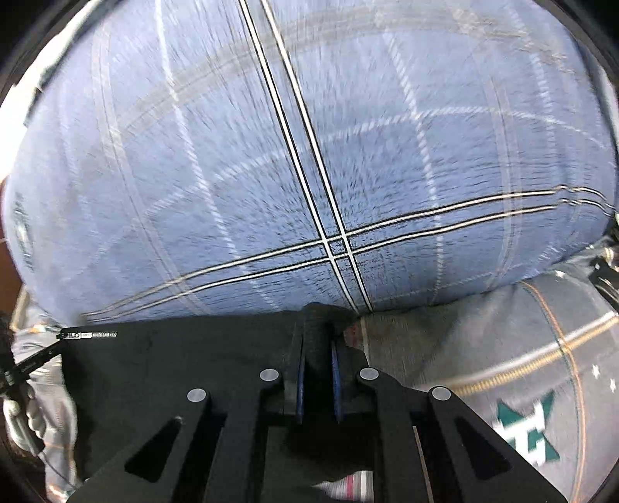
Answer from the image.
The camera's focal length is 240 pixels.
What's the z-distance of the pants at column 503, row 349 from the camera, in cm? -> about 18.3 cm
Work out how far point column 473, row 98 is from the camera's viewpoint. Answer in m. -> about 0.135 m
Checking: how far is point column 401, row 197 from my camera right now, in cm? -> about 19.7 cm
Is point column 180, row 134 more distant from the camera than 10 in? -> no
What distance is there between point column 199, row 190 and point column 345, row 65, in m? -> about 0.169 m
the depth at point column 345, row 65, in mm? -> about 135 mm
